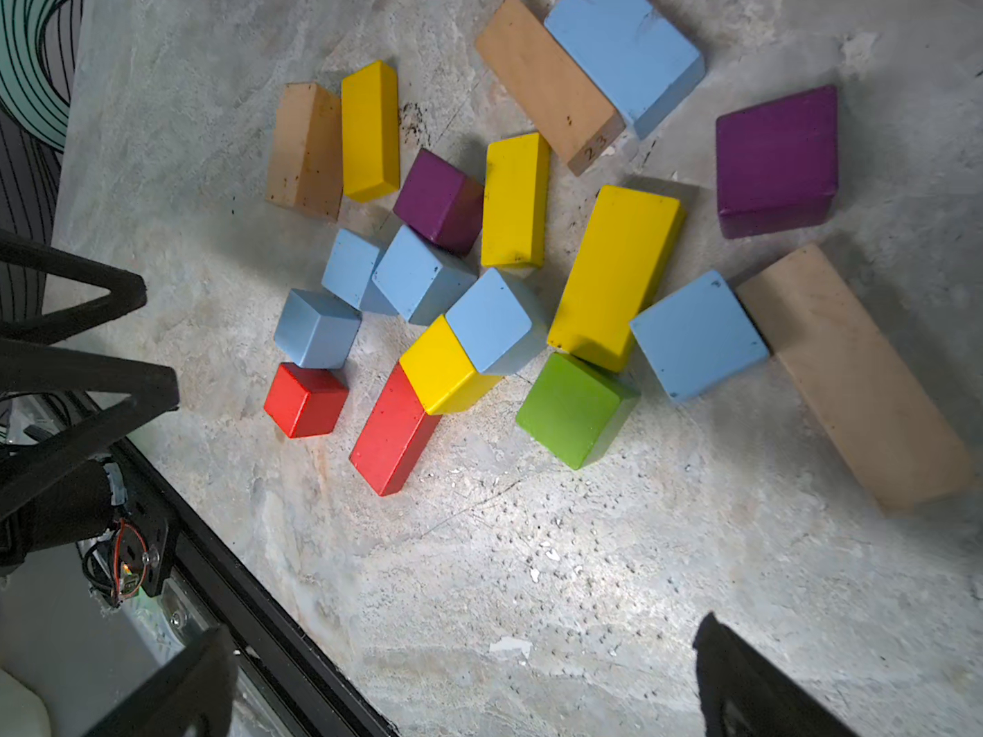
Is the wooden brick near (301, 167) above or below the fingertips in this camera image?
In the camera image, the wooden brick near (301, 167) is above the fingertips.

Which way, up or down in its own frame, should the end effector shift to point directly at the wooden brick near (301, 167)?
Move the gripper up.

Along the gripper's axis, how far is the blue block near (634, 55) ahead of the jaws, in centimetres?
About 14.1 cm along the axis.

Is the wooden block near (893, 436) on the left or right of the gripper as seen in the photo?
Should be right.

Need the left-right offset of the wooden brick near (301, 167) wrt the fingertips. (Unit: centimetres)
Roughly 8.3 cm left.

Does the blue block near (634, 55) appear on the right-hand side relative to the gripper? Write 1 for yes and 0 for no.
1

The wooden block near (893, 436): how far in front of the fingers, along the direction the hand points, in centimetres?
5.2 cm ahead.

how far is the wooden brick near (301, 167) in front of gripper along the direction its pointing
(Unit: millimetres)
Estimated 206 mm.

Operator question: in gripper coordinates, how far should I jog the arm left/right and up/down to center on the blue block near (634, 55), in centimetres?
The gripper should go 6.4 cm right and 11.3 cm up.

